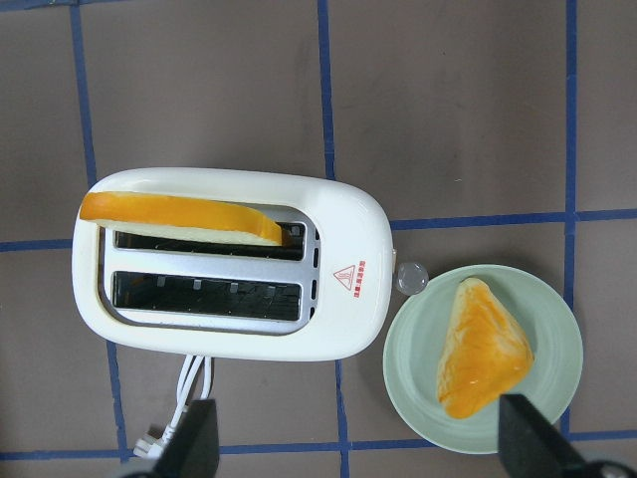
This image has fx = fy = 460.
<question>Along the gripper's pointing direction, would the small grey knob lie beyond a 200 mm advance?</question>
<answer>No</answer>
<question>Operator question: is the small grey knob to the gripper's left in this view?</question>
<answer>No</answer>
<question>In the end effector's frame, where vertically is the small grey knob compared with the gripper's line of pointing? Answer in a sentence.</question>
<answer>The end-effector-frame vertical offset from the gripper line to the small grey knob comes out to 14 mm up.</answer>
